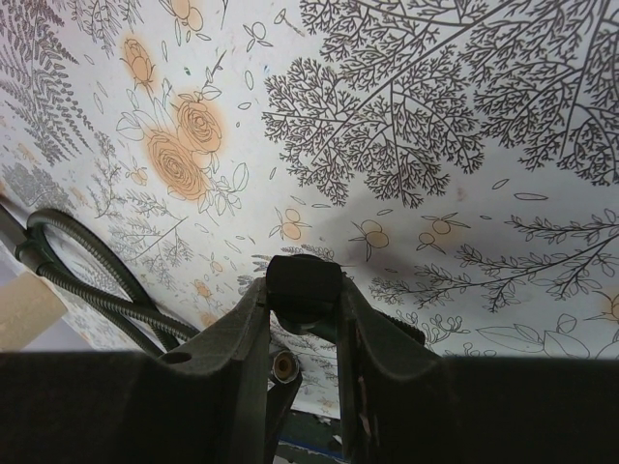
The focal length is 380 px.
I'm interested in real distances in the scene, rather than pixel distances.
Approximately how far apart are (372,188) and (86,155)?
21.4 cm

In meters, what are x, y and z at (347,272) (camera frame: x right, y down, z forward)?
(0.019, 0.018, 0.190)

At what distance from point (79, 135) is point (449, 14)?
0.789 ft

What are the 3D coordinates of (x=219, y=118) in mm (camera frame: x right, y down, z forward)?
(-41, -53, 170)

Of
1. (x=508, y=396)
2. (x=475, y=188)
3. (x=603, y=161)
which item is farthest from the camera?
(x=475, y=188)

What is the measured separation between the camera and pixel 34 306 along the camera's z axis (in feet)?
2.028

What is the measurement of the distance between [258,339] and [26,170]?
36.1 cm

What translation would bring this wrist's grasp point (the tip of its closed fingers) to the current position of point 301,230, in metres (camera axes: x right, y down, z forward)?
(-0.003, -0.022, 0.039)

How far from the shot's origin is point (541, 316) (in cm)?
14.5

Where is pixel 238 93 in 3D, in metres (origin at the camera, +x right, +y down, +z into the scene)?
(-0.029, -0.059, 0.155)

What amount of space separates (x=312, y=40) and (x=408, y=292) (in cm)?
11.3

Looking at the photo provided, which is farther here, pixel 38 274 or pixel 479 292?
pixel 38 274

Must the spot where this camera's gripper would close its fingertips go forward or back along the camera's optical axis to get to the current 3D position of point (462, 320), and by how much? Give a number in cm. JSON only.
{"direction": "forward", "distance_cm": 1.9}

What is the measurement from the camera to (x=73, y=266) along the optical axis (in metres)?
0.462

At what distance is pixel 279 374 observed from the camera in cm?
27.7

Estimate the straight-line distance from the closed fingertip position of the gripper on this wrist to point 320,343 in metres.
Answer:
0.115

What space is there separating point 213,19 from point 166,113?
0.204ft

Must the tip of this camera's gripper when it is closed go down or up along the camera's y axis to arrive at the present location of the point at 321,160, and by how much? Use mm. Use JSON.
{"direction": "up", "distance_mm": 50}

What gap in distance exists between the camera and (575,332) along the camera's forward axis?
0.141 meters

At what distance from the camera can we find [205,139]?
0.184 m

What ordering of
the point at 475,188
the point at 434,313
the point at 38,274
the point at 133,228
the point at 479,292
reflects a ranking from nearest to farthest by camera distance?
the point at 475,188 → the point at 479,292 → the point at 434,313 → the point at 133,228 → the point at 38,274

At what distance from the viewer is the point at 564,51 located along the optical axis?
0.304 feet

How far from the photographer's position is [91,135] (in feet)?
0.790

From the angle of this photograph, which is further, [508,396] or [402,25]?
[402,25]

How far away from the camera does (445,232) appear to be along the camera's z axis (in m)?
0.144

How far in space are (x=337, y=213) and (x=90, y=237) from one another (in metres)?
0.278

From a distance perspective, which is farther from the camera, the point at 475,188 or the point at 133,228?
the point at 133,228
